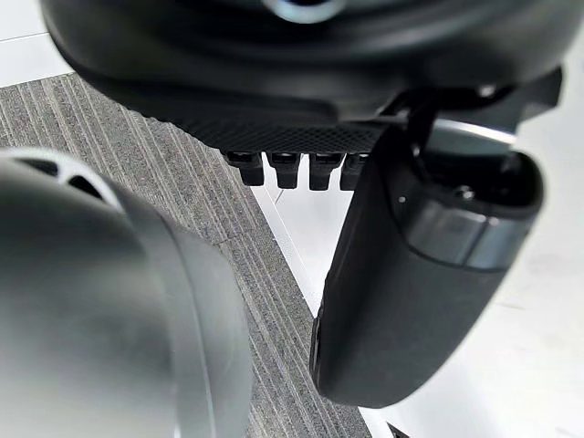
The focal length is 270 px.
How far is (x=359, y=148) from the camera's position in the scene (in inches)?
3.12

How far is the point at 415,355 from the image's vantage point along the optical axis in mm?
61

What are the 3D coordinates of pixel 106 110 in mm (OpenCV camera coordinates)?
(-398, -244, 547)

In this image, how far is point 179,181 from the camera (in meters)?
0.56

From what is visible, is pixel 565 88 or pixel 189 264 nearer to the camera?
pixel 189 264

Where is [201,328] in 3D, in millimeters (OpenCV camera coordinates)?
(-30, 28, 79)

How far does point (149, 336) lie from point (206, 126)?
0.175 ft

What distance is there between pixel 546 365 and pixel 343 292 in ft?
0.65

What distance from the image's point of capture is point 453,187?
0.154ft

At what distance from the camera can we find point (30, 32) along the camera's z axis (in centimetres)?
44.9

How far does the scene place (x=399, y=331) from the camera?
5.6 cm

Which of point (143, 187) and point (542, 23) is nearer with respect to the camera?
point (542, 23)

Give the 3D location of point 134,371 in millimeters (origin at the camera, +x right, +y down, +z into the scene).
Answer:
(-38, 31, 61)

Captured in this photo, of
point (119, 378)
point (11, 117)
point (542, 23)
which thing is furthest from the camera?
point (11, 117)

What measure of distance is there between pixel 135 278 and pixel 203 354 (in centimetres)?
2.8

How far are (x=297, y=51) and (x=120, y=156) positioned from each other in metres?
0.63

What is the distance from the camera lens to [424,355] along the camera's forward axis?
2.41 inches

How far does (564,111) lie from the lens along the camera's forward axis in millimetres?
118

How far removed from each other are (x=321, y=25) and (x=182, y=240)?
77 millimetres

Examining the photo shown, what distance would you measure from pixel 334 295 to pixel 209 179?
1.879 feet

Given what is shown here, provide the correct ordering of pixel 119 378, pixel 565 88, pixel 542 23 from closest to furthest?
1. pixel 542 23
2. pixel 119 378
3. pixel 565 88

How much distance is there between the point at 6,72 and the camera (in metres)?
0.49

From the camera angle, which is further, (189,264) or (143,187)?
(143,187)
